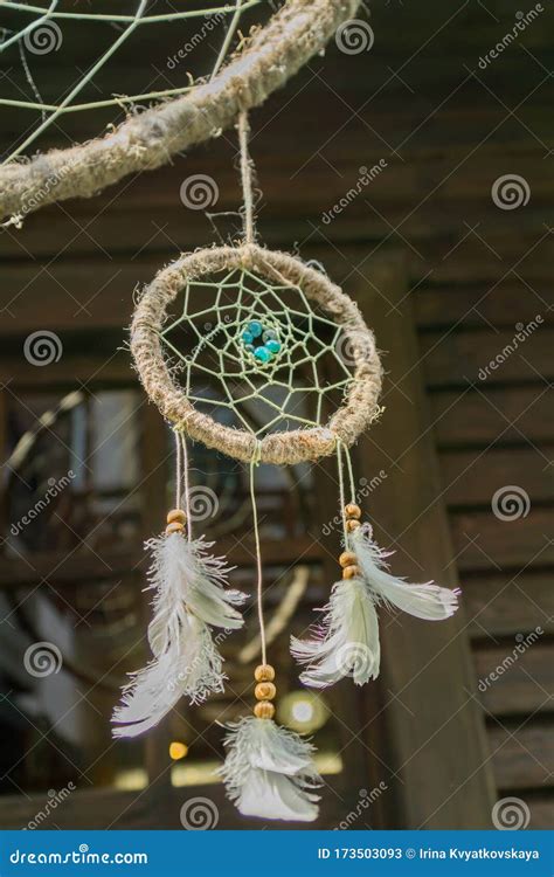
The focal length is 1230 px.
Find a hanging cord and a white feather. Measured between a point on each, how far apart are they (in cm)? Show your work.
Hanging cord: pixel (257, 557), depth ≈ 53.3 cm
White feather: pixel (180, 632), depth ≈ 50.3 cm
Difference in the image plane ≈ 4.2 cm
Depth difference = 53.3 - 50.3 = 3.0 cm
Distance = √(difference in the image plane² + depth difference²) = √(4.2² + 3.0²) = 5.2 cm
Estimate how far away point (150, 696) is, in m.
0.490
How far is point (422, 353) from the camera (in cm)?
79.4
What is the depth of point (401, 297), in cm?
79.0
